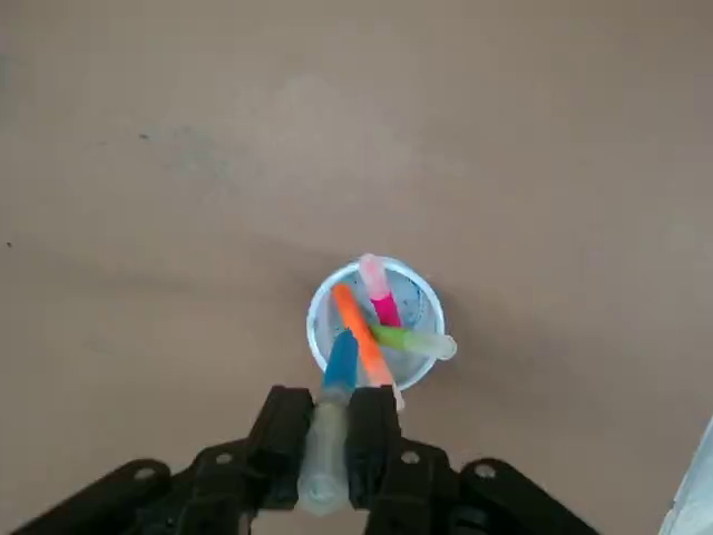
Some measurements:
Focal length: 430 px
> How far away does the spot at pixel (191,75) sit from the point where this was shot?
The depth is 0.363 m.
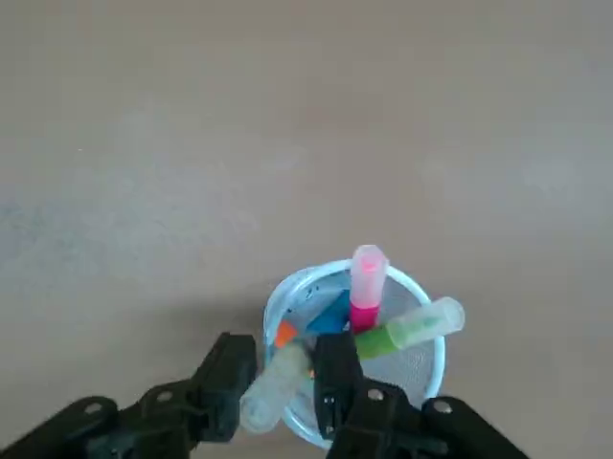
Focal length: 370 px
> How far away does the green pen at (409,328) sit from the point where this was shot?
The depth is 0.177 m.
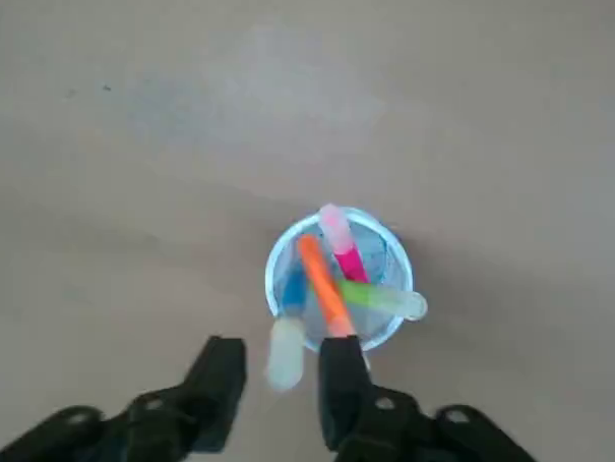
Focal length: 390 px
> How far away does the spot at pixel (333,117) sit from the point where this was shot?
The depth is 0.318 m.
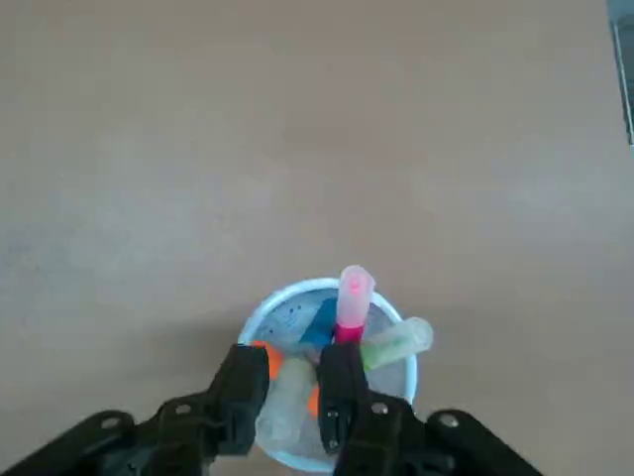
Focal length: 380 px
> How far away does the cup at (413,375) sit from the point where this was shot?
The depth is 0.186 m.
